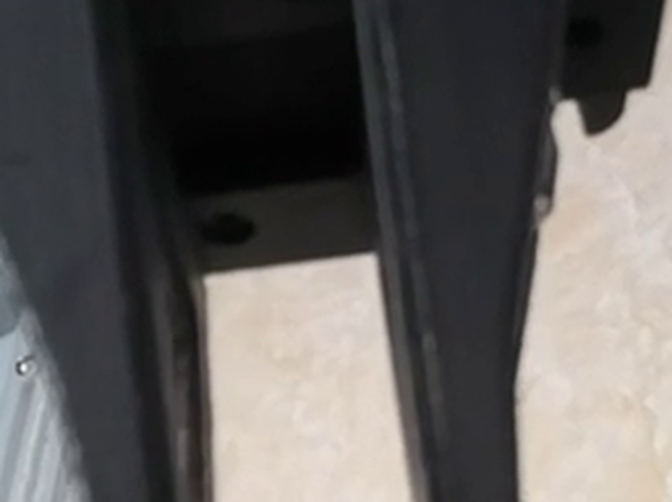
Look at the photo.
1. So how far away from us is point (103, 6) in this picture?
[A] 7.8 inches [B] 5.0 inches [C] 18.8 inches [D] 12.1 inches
[B] 5.0 inches
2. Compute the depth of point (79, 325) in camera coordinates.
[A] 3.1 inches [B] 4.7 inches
[B] 4.7 inches
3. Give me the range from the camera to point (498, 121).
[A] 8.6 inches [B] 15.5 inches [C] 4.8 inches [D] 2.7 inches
[C] 4.8 inches
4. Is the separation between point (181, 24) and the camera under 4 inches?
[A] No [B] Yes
[A] No
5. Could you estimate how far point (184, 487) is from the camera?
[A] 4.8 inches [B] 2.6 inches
[A] 4.8 inches
